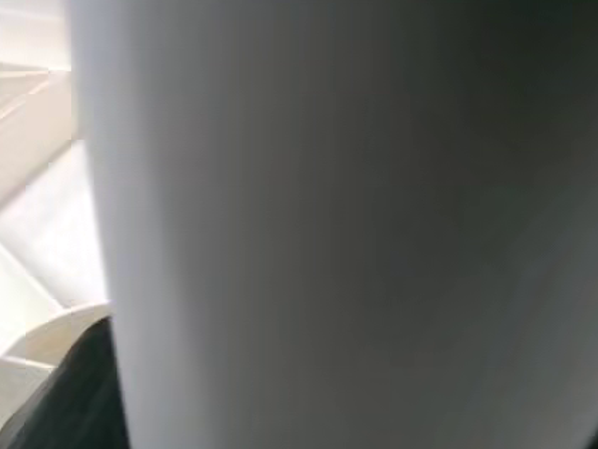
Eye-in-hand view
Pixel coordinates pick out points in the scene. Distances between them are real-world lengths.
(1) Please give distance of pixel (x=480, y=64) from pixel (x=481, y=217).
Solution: 1.2 cm
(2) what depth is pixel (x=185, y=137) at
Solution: 5.0 cm
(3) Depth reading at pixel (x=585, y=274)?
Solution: 4.9 cm
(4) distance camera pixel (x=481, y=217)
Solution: 4.6 cm
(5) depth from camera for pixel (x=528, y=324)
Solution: 5.1 cm
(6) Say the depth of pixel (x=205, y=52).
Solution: 4.7 cm
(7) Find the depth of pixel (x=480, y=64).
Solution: 4.2 cm
